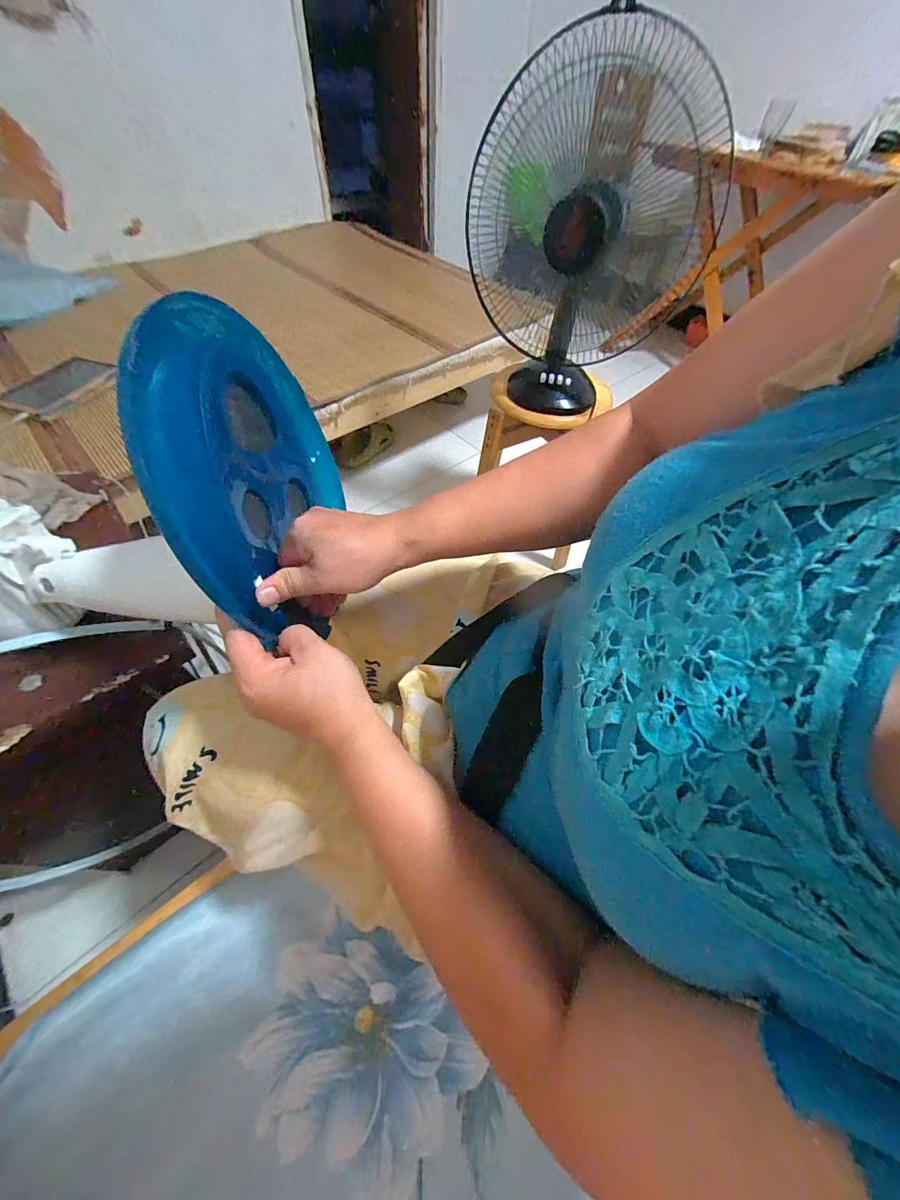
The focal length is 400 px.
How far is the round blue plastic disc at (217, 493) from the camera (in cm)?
33.2
